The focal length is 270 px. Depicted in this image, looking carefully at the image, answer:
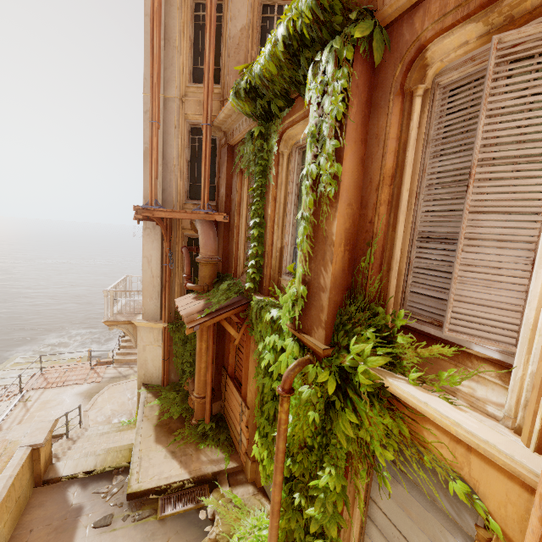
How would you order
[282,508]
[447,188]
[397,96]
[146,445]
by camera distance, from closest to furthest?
[447,188] → [397,96] → [282,508] → [146,445]

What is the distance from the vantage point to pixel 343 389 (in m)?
3.54

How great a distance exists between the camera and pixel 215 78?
9250 millimetres

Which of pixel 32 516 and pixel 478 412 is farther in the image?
pixel 32 516

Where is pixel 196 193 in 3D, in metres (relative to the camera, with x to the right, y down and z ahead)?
(-2.72, -2.81, 9.82)

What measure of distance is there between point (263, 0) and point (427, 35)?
8974 millimetres

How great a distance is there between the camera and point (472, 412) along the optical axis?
237 cm

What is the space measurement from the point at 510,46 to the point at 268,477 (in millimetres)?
6951

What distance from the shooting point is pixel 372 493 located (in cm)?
357

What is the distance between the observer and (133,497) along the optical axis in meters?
6.11

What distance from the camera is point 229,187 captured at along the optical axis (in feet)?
26.7

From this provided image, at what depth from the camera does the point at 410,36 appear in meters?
2.86

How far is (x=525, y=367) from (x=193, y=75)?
11.3m

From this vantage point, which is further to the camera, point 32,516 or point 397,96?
point 32,516

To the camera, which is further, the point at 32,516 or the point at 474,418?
the point at 32,516

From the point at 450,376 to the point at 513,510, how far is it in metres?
0.96

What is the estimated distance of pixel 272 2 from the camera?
8.78 metres

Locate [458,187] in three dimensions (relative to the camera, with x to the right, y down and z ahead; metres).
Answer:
(1.88, -0.83, 2.71)

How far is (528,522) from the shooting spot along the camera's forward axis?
1.96m

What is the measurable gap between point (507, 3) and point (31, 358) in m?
38.6

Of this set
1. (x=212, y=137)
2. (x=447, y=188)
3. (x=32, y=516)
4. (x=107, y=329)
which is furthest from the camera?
(x=107, y=329)

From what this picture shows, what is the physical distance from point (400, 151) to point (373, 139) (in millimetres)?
396

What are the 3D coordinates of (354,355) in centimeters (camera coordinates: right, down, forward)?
(97, 98, 316)
